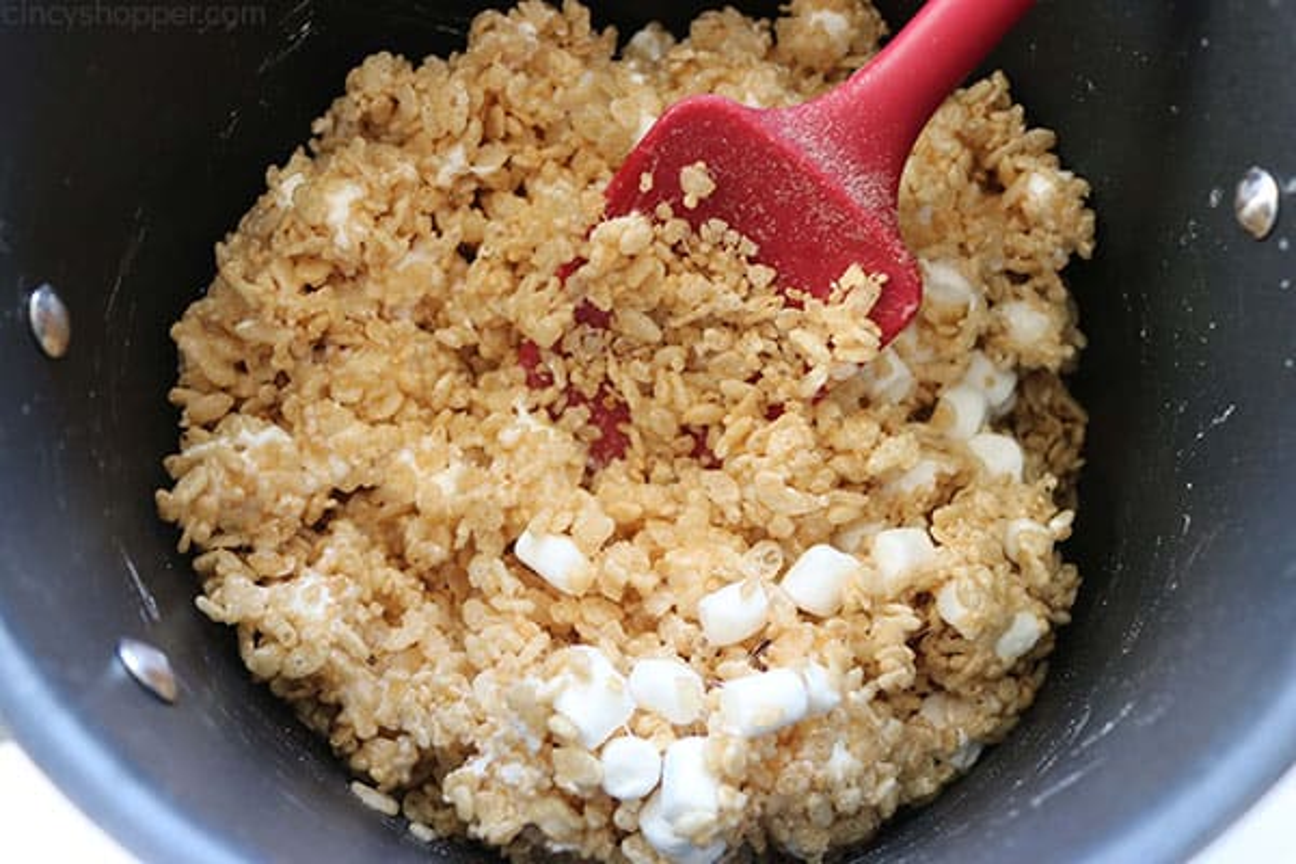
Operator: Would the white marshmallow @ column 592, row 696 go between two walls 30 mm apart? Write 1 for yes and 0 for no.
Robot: 1
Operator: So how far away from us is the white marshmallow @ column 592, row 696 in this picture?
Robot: It's 40.1 cm away.
